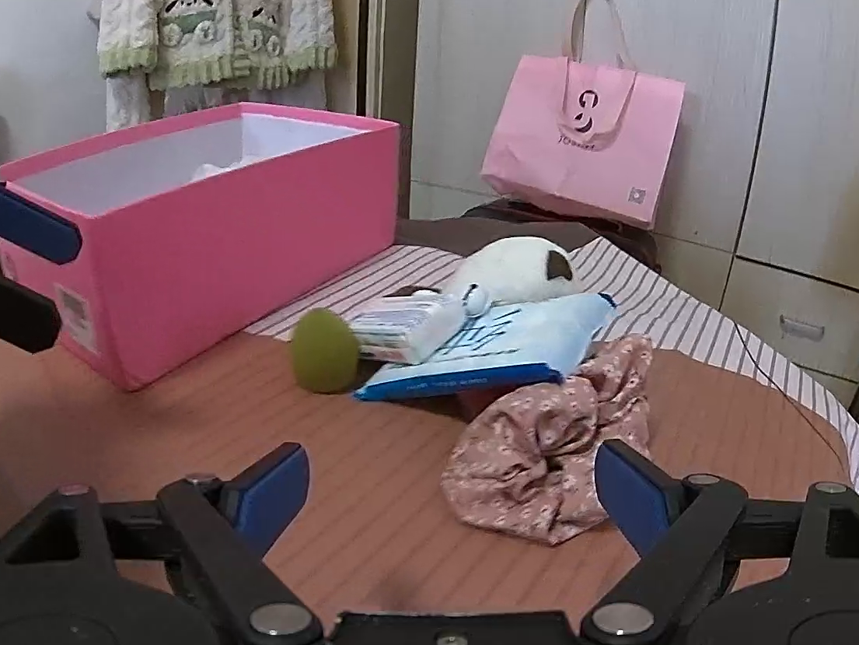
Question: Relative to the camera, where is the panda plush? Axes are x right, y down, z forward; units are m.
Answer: [0.037, -0.036, 0.343]

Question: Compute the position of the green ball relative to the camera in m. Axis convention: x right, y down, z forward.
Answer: [-0.069, 0.016, 0.311]

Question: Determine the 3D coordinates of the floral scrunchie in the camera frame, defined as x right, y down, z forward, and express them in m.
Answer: [0.045, 0.057, 0.252]

